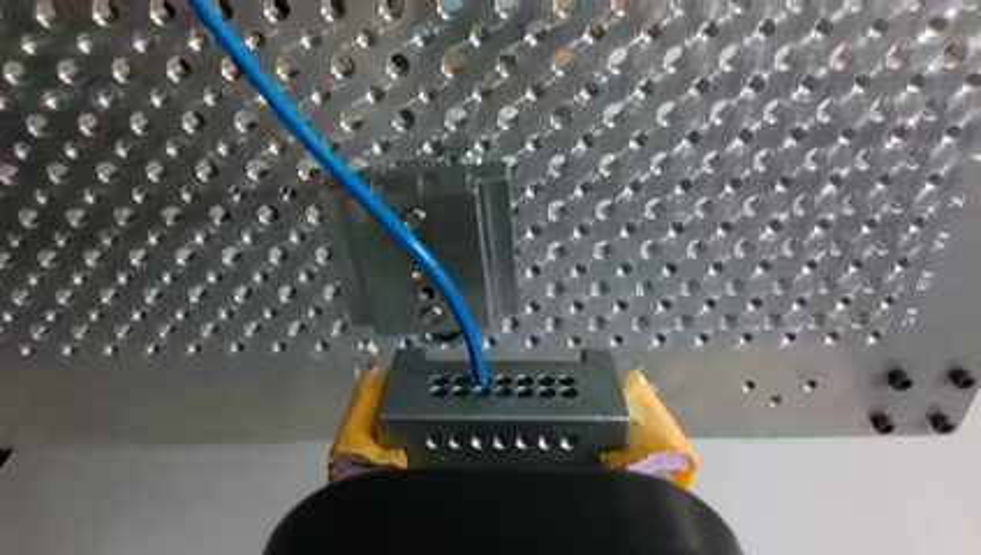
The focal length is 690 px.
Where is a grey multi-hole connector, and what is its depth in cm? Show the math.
Position in the image: (547, 419)
Edges: (382, 408), (625, 408)
Size in the image = 625 - 382 = 243 px
True size ≈ 4.3 cm
Depth = focal length × true size / size in the image = 690 × 4.3 / 243 = 12.2 cm
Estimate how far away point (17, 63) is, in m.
0.254
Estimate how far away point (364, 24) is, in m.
0.246
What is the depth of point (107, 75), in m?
0.257
